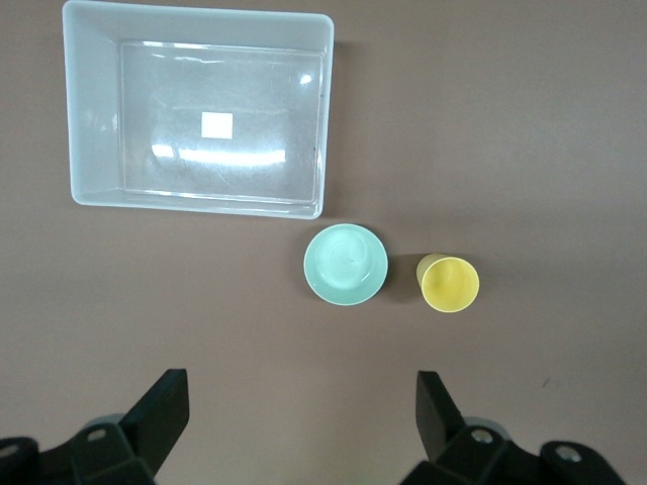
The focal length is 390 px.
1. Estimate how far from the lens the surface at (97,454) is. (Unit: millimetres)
Around 97 mm.
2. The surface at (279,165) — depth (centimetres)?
Around 58.0 cm.
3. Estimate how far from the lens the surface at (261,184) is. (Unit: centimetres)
Around 58.5 cm.
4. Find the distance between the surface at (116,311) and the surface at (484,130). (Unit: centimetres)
Around 63.1 cm.
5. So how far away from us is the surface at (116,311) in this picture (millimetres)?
Around 623 mm.
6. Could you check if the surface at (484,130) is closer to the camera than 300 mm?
No.
